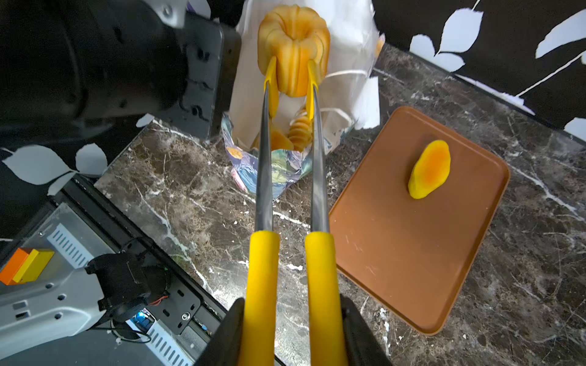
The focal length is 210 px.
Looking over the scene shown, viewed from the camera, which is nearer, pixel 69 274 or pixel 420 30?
pixel 69 274

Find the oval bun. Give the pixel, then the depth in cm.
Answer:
(429, 169), 40.6 cm

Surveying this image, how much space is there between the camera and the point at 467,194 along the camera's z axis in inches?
16.93

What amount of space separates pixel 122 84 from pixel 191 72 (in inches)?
1.67

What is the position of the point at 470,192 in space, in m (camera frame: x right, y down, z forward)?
(0.378, 0.008, 0.431)

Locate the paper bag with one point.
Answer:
(275, 168)

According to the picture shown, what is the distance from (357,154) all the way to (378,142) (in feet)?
0.18

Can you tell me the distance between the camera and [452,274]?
1.294 ft

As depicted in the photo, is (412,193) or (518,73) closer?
(412,193)

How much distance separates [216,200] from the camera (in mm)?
451

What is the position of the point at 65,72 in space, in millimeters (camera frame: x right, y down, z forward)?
(-84, -41, 77)

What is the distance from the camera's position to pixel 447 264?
39.9 cm

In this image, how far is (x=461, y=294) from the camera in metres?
0.39

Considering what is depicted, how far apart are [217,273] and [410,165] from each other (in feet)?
1.51

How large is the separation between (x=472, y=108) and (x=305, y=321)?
0.58 metres

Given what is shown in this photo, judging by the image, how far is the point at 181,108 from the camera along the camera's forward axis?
0.459ft

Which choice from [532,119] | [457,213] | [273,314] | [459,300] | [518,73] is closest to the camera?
[273,314]

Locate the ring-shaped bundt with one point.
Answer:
[293, 47]

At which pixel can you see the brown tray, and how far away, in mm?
(396, 253), 408 mm

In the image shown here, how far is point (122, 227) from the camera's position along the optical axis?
44.6 cm

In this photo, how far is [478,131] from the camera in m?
0.47

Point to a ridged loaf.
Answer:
[299,131]

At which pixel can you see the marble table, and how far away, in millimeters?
(522, 285), 389 millimeters
